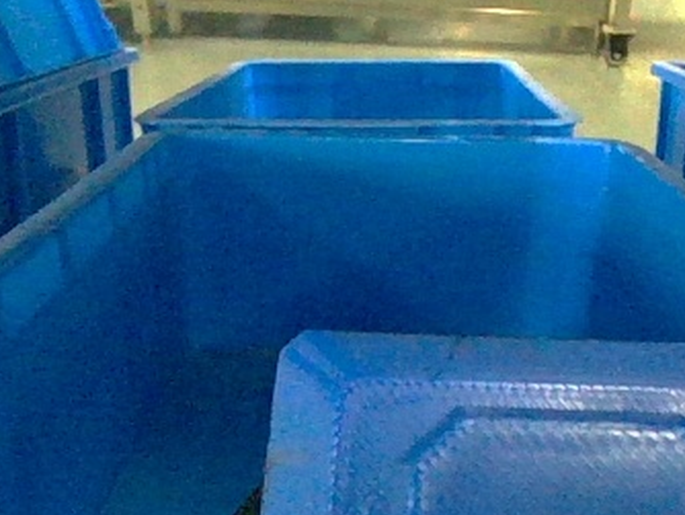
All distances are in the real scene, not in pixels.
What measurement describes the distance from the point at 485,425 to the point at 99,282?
0.374 m

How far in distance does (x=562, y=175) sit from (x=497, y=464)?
503 mm

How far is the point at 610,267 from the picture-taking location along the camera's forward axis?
0.524m

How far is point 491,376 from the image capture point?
65 mm

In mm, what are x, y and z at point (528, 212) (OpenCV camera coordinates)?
(125, -30, 554)

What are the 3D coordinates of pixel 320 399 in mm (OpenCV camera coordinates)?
(-2, 11, 65)

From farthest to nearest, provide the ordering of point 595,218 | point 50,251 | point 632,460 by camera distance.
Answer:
1. point 595,218
2. point 50,251
3. point 632,460

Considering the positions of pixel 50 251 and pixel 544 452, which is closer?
pixel 544 452

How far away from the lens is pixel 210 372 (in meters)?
0.569

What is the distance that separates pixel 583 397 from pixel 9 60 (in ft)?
2.379

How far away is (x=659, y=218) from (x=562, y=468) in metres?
0.417

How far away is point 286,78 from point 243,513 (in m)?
0.937

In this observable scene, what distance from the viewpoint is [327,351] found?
0.068m

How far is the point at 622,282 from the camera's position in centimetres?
50.0

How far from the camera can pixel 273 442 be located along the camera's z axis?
0.218 ft

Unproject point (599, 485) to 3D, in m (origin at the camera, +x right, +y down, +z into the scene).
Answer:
(0.020, 0.018, 0.063)

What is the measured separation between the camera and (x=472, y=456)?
0.210 ft

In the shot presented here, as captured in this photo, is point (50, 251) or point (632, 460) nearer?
point (632, 460)

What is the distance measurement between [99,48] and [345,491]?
0.900 metres

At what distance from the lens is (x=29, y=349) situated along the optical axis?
0.335m

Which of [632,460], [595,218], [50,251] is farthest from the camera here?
[595,218]

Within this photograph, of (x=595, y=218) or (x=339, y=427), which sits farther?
(x=595, y=218)

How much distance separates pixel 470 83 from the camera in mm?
952
